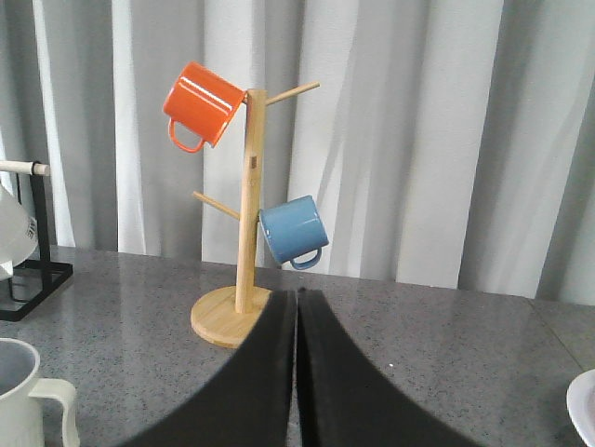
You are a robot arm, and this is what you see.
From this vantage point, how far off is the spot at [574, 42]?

58 cm

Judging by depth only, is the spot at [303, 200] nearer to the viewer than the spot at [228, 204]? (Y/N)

Y

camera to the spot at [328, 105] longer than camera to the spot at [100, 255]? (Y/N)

N

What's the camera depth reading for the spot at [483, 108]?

62 cm

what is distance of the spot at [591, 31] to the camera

57 cm

